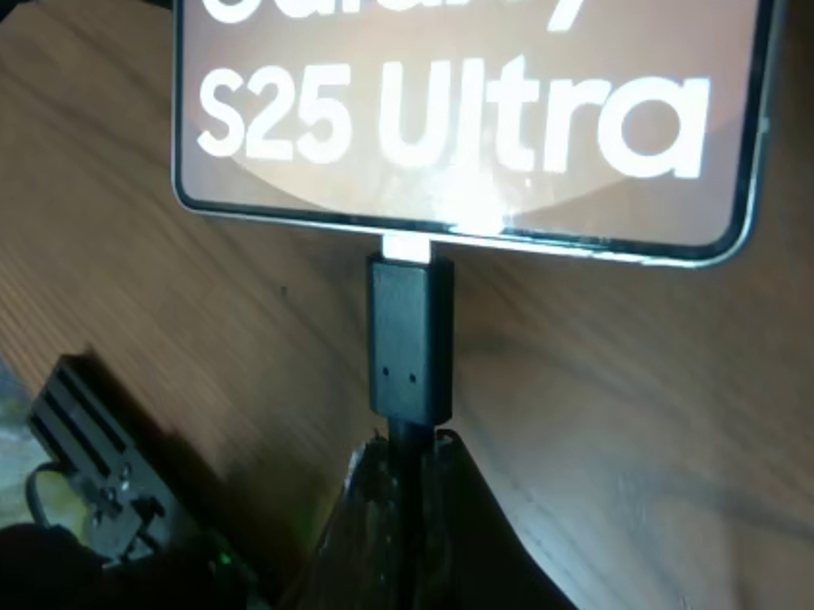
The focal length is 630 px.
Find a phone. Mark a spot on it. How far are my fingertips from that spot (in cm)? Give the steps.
Where the fingertips would meet: at (393, 490), depth ~ 9.5 cm
Phone: at (466, 79), depth ~ 7.2 cm
Forward = object depth - fingertip depth = 7.2 - 9.5 = -2.3 cm
Right of the fingertips ~ 0.8 cm
Down from the fingertips ~ -5.6 cm
Straight-line distance = sqrt(forward**2 + right**2 + down**2) = sqrt((-2.3)**2 + 0.8**2 + (-5.6)**2) = 6.1 cm
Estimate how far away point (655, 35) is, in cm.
6.4
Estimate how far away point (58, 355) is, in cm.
48.1
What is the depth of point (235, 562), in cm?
35.0
